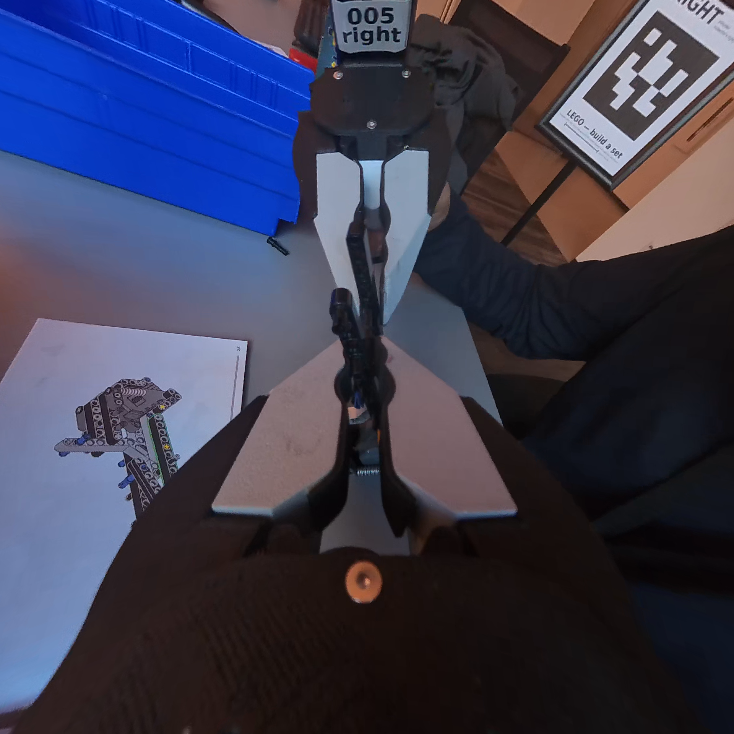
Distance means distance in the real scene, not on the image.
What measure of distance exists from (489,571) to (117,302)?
28.1cm

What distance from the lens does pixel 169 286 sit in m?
0.251

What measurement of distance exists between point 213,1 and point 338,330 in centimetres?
104.0

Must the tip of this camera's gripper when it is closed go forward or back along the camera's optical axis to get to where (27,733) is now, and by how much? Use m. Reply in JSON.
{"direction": "back", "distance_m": 0.113}

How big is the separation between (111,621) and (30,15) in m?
0.550

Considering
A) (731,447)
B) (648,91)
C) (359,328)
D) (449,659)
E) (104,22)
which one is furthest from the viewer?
(648,91)

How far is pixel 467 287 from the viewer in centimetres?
36.6

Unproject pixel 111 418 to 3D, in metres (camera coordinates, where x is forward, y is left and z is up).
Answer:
(0.185, 0.154, -0.031)

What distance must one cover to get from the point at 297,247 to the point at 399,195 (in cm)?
19.7

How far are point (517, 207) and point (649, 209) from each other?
1143 millimetres

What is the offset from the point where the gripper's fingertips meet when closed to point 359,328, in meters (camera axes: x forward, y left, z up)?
(-0.041, 0.002, -0.001)

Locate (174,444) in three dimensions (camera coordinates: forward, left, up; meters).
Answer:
(0.190, 0.119, -0.048)

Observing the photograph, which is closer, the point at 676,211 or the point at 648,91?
the point at 648,91

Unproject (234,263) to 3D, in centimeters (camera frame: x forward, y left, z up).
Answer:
(29.0, 12.5, 9.7)

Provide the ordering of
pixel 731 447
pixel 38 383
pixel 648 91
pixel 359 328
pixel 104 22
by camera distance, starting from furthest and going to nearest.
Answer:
1. pixel 648 91
2. pixel 104 22
3. pixel 731 447
4. pixel 38 383
5. pixel 359 328

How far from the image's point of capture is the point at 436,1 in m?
4.213

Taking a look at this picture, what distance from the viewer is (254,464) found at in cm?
7.4

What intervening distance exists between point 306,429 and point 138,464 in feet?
0.507

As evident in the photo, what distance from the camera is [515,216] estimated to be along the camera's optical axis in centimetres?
301.1

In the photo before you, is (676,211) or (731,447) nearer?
(731,447)

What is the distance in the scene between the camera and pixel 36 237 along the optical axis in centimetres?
23.1

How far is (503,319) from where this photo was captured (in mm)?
385

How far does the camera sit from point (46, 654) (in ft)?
0.424

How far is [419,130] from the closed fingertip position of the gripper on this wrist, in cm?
12.9

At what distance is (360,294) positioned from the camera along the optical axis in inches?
5.36

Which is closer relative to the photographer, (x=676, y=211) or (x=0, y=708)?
(x=0, y=708)

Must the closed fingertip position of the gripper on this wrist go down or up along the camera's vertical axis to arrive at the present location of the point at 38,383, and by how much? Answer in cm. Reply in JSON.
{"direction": "down", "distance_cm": 2.5}
